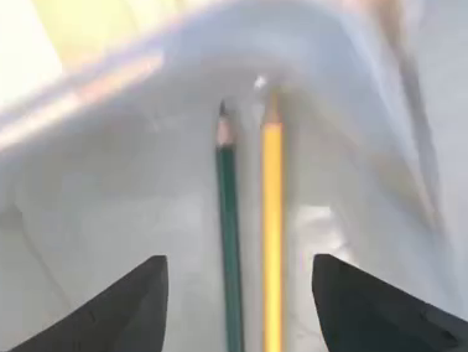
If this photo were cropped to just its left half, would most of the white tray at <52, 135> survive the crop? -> Yes.
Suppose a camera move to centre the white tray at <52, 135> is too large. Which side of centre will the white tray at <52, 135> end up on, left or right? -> Right.
